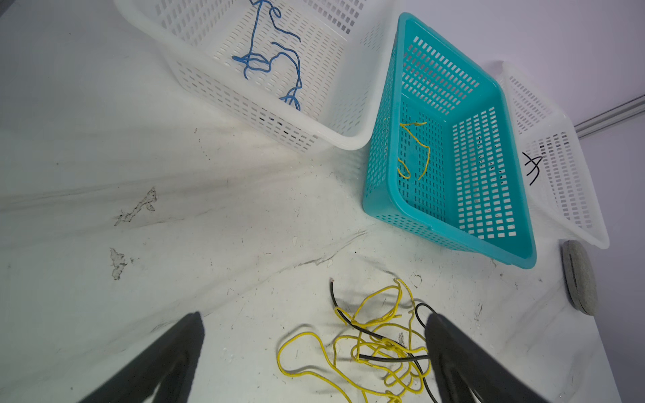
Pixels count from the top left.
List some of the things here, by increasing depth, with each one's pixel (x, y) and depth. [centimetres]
1. yellow cord: [399, 381], 27.6 cm
2. blue cord: [265, 65], 35.0 cm
3. white plastic basket: [344, 50], 43.7 cm
4. teal plastic basket: [444, 169], 46.1 cm
5. white plastic basket: [558, 182], 53.3 cm

